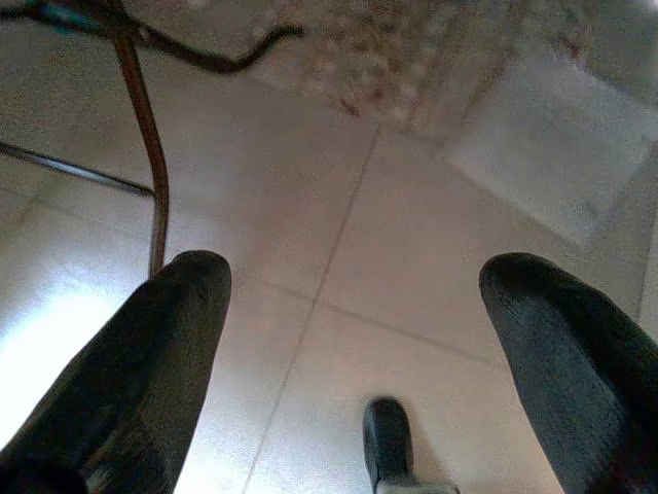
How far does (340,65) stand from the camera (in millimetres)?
754

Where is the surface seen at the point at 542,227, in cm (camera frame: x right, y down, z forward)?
(34.4, -2.9, 67.8)

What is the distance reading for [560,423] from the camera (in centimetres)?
7.0

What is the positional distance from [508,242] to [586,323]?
653 millimetres

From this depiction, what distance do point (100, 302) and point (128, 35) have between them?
1.338 ft

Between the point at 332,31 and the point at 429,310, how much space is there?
53.3 cm

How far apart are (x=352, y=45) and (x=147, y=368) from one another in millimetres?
803

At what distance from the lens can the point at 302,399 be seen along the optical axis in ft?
2.008

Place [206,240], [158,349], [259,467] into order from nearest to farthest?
[158,349], [259,467], [206,240]

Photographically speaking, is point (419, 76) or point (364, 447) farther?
point (419, 76)

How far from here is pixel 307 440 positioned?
596mm

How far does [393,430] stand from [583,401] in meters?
0.561

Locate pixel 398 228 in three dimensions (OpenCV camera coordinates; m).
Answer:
(0.109, -0.027, 0.680)

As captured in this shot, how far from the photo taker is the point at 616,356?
61 mm

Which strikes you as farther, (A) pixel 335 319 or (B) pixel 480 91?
(B) pixel 480 91

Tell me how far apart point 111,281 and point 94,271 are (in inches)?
1.38

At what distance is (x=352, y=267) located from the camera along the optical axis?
664mm

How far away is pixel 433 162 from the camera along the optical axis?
0.709 metres

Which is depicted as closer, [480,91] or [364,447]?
[364,447]

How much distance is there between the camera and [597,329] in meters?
0.066

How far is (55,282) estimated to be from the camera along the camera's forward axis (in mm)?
660

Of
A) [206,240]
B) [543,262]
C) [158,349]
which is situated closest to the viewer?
[158,349]

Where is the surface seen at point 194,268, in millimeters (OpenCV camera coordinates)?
(-29, 5, 90)
